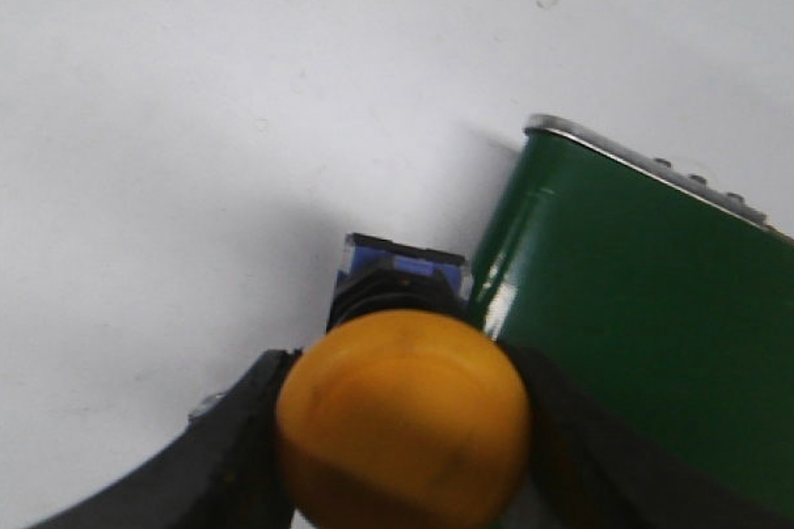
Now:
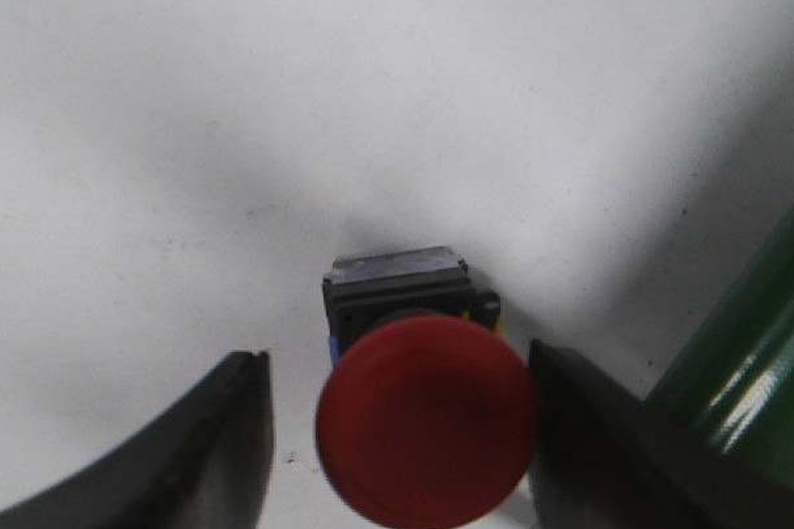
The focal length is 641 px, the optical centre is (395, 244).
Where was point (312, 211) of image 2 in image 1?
[181, 371]
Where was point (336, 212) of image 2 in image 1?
[197, 369]
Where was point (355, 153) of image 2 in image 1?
[203, 326]
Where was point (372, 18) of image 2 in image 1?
[196, 238]
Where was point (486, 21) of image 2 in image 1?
[273, 223]
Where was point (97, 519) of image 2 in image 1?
on the gripper
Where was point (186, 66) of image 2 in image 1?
[78, 296]
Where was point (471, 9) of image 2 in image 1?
[260, 218]
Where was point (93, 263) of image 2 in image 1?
[36, 439]
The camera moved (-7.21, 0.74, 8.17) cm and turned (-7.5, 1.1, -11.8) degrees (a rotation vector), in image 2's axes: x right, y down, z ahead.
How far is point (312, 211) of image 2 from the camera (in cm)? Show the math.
Match in image 1: (181, 371)
Lens distortion: small
With the camera's turn undone = (181, 371) rotated by (7.5, -1.1, 11.8) degrees = (157, 240)
Disparity in x = 157 - 312 = -155 px
Pixels from centre = 157 - 395 = -238 px
Depth = (focal length * move right - pixels from centre * move ahead) / disparity = (641 * (-7.21) - (-238) * 8.17) / (-155) = (-4621.61 - (-1944.46)) / (-155) = -2677.15 / (-155) = 17.3 cm
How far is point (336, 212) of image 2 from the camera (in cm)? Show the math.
Match in image 1: (197, 369)
Lens distortion: small
With the camera's turn undone = (197, 369) rotated by (7.5, -1.1, 11.8) degrees = (173, 241)
Disparity in x = 173 - 336 = -163 px
Pixels from centre = 173 - 395 = -222 px
Depth = (focal length * move right - pixels from centre * move ahead) / disparity = (641 * (-7.21) - (-222) * 8.17) / (-163) = (-4621.61 - (-1813.74)) / (-163) = -2807.87 / (-163) = 17.2 cm
